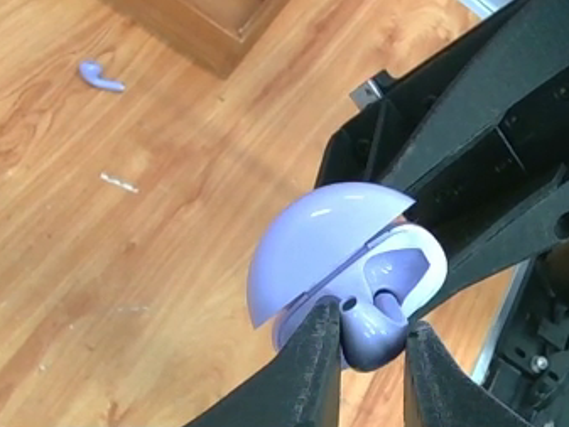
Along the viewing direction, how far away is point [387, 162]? It's 19.9 centimetres away.
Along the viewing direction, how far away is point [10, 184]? It's 45.3 centimetres away.
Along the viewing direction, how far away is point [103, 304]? It's 43.9 centimetres away.
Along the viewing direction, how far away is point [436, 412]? It's 8.5 centimetres away.
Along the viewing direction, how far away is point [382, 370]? It's 47.6 centimetres away.
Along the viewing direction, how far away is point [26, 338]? It's 41.7 centimetres away.
